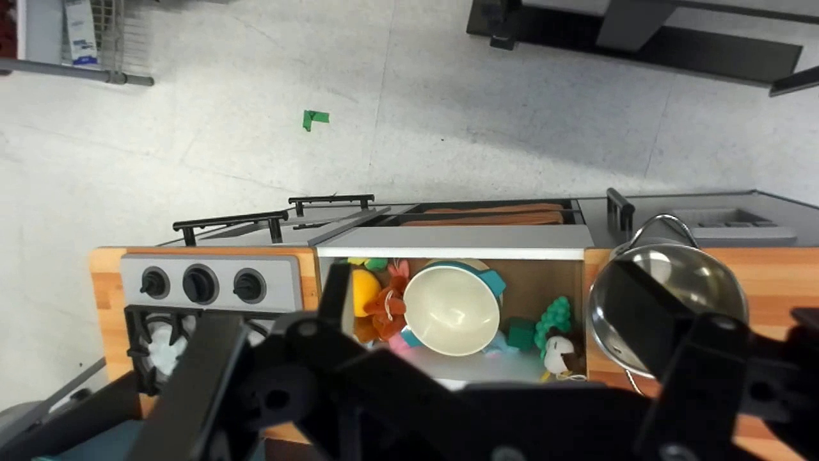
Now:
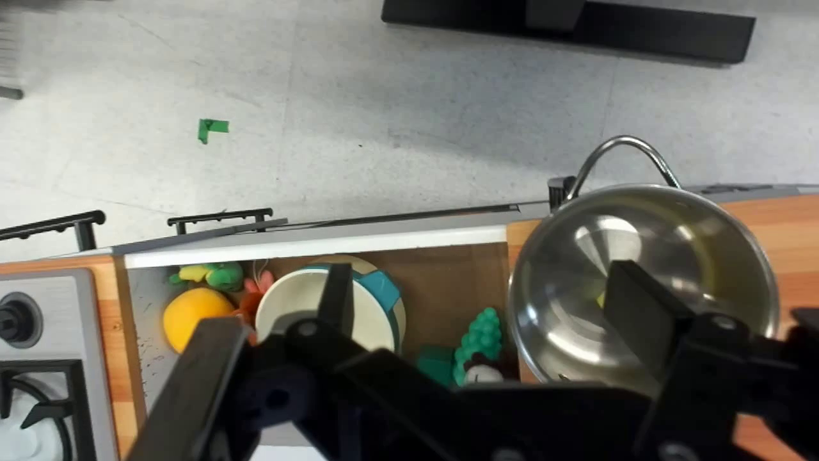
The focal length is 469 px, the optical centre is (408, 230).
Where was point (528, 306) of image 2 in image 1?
[598, 308]
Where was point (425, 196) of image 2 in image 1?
[495, 185]
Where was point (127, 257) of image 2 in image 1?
[318, 249]
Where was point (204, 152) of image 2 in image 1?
[307, 138]
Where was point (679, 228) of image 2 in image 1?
[703, 268]
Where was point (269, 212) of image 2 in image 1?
[371, 198]
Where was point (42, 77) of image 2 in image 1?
[170, 68]
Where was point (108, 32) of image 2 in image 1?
[227, 31]
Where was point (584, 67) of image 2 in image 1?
[644, 81]
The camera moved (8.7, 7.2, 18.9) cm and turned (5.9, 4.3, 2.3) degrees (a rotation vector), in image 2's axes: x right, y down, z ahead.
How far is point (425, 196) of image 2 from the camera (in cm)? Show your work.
Same point in image 1: (495, 185)
Lens distortion: small
Corrected for the turn = (495, 185) rotated by (-5.9, -4.3, -2.3) degrees = (458, 231)
Parallax in y = 231 - 196 = 35 px
Pixels from centre = 231 - 230 = 1 px
Depth = (focal length * move down - pixels from centre * move ahead) / parallax = (469 * 7.2 - 1 * 18.9) / 35 = (3376.8 - 18.9) / 35 = 3357.9 / 35 = 95.9 cm
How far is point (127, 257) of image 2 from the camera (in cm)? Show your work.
Same point in image 1: (318, 249)
Lens distortion: small
Corrected for the turn = (318, 249) rotated by (-5.9, -4.3, -2.3) degrees = (282, 303)
Parallax in x = 282 - 127 = 155 px
Pixels from centre = 282 - 408 = -126 px
Depth = (focal length * move right - pixels from centre * move ahead) / parallax = (469 * 8.7 - (-126) * 18.9) / 155 = (4080.3 - (-2381.4)) / 155 = 6461.7 / 155 = 41.7 cm
